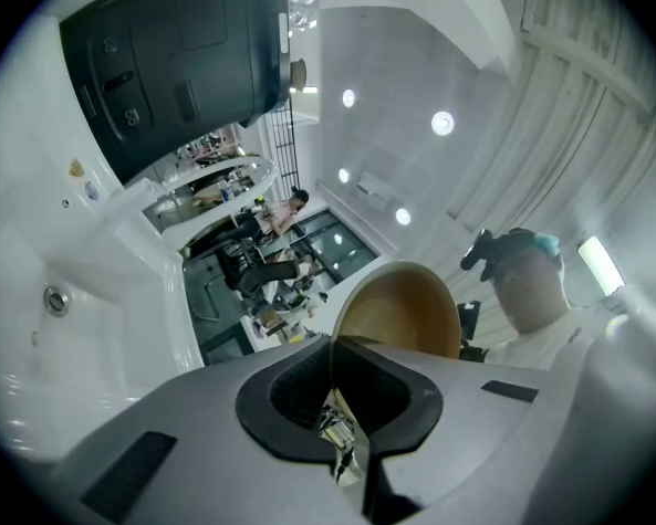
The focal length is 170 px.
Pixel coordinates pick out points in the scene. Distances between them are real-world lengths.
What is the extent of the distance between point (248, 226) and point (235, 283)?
2.176 ft

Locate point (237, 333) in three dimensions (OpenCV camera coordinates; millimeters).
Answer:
(-515, 408, 861)

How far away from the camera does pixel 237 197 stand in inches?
7.18

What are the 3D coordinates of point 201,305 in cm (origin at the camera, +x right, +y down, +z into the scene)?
(-116.7, 41.2, 133.8)

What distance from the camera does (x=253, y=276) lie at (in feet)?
4.535

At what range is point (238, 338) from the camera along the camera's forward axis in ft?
2.787

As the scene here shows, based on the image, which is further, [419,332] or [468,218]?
[468,218]

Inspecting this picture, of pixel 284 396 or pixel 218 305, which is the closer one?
pixel 284 396

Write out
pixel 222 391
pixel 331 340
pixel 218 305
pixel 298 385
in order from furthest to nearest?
pixel 218 305
pixel 331 340
pixel 298 385
pixel 222 391

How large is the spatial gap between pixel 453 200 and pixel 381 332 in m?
1.858

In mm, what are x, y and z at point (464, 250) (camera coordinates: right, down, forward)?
(1485, -119, 1541)

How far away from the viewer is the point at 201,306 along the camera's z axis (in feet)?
4.339

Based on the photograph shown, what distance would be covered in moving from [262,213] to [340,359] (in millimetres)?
1840

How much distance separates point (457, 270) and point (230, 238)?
2510 millimetres

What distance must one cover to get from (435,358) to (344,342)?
0.051 m

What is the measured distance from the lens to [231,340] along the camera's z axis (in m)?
0.854

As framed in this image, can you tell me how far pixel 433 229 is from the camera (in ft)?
5.608

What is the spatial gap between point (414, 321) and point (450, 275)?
2.241 meters

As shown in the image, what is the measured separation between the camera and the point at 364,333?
135 millimetres

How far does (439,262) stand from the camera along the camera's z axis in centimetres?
189.2

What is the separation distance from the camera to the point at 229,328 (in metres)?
0.864

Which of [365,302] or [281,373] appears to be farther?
[365,302]

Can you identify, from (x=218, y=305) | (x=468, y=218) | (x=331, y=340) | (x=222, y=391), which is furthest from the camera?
(x=218, y=305)
